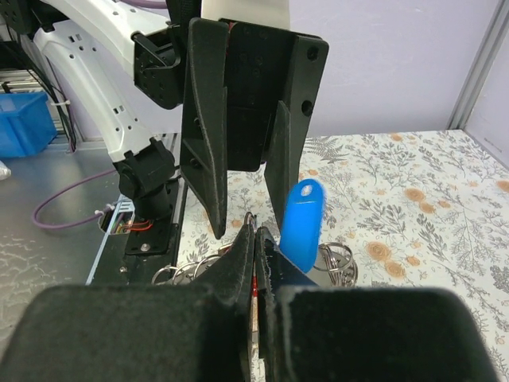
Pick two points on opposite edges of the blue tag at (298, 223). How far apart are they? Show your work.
Actual span ~ 1.7 cm
Edges: (283, 221), (320, 227)
Apparent span = sqrt((320 - 283)**2 + (227 - 221)**2) = 37 px
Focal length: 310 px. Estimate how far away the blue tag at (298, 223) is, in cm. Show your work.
Distance from the camera = focal length * actual span / apparent span = 310 * 1.7 / 37 = 14.2 cm
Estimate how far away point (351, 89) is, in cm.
78.5
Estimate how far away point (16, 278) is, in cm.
48.7
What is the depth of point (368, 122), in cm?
84.8
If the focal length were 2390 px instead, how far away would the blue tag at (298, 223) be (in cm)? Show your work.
Distance from the camera = focal length * actual span / apparent span = 2390 * 1.7 / 37 = 109.8 cm
